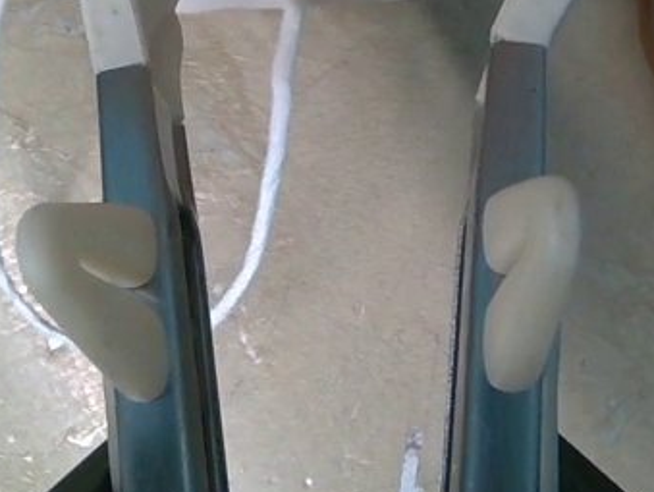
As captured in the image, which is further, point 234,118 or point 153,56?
point 234,118

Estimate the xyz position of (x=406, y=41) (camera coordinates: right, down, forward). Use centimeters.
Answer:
(2.2, -5.6, 20.5)

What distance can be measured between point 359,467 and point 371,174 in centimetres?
8.4

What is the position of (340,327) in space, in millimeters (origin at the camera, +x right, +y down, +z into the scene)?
(4, 23, 215)

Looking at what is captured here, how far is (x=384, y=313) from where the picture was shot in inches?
8.46

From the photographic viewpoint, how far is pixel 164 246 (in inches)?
3.18

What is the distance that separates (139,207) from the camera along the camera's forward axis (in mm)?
82

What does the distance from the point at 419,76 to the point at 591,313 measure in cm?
8.3

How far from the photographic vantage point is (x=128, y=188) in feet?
0.271

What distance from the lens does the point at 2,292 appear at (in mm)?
214

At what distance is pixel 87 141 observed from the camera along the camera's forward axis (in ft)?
0.683

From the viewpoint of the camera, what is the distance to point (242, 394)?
0.218 metres

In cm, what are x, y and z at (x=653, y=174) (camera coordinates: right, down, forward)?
(9.1, -2.0, 21.0)

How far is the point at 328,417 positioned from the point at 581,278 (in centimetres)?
8.2

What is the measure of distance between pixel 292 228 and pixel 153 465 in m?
0.139

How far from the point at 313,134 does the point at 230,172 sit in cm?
2.5

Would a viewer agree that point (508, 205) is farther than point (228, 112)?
No

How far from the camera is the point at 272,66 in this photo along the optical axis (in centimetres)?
20.6

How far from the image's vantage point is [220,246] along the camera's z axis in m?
0.212

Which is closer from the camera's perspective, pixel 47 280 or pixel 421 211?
pixel 47 280
